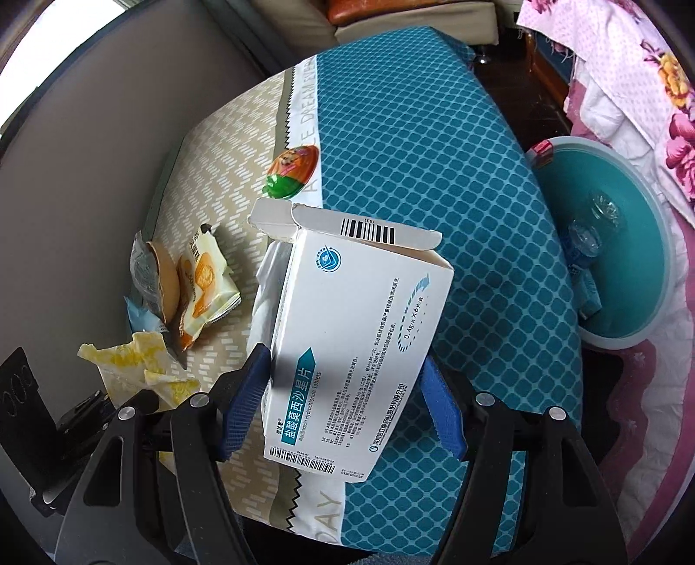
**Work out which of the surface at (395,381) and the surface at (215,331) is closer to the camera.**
surface at (395,381)

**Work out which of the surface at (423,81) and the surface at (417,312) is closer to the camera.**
surface at (417,312)

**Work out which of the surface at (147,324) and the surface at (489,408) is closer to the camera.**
surface at (489,408)

